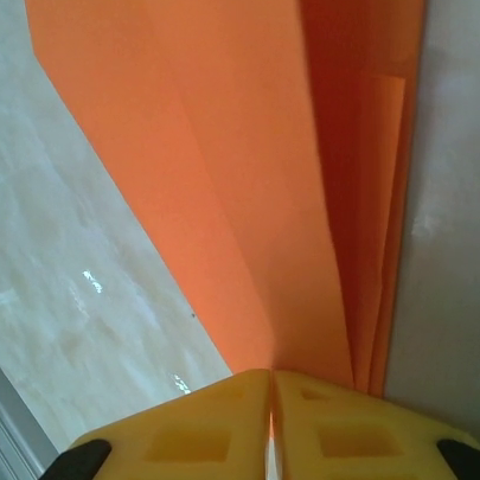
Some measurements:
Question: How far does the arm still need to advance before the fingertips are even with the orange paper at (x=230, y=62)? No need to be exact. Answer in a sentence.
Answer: Ignoring sideways offset, the orange paper at (x=230, y=62) is ahead of the fingertips along the gripper's pointing direction by 0.01 m.

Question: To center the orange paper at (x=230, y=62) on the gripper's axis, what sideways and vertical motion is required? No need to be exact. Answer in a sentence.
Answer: The sideways and vertical offset from the gripper's axis to the orange paper at (x=230, y=62) is 0.01 m left and 0.06 m up.

